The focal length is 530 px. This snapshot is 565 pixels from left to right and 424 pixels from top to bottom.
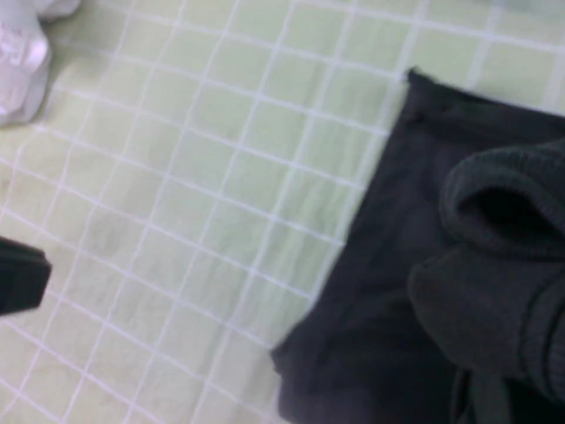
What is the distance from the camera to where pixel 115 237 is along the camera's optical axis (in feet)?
1.44

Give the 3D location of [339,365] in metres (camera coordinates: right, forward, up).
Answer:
(0.036, 0.332, -0.097)

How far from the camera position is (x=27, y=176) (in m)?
0.49

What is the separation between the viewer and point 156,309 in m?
0.41

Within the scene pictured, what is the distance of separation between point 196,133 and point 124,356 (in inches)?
6.97

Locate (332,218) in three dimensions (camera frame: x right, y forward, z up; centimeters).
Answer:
(3.4, 36.1, -0.4)

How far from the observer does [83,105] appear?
48.4 centimetres

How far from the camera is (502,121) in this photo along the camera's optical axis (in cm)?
32.4

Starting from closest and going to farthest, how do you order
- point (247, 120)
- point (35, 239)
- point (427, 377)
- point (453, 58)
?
1. point (427, 377)
2. point (453, 58)
3. point (247, 120)
4. point (35, 239)

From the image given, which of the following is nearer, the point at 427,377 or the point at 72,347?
the point at 427,377

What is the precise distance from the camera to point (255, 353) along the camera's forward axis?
14.32 inches

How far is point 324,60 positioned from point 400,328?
199 mm

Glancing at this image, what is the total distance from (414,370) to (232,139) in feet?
0.70

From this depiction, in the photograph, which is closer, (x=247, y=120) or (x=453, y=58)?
(x=453, y=58)

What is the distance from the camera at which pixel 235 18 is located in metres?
0.43

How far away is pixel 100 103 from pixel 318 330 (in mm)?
277

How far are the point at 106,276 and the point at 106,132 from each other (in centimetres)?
12.2

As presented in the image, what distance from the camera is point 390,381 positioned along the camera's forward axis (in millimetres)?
315

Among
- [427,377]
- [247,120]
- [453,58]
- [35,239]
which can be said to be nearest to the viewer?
[427,377]

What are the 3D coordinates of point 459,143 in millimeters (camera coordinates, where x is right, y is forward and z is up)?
(113, 332, 43)

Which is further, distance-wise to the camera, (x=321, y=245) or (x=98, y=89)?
(x=98, y=89)

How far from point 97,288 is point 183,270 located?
3.10 inches

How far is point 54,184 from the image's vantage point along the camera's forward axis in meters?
0.48
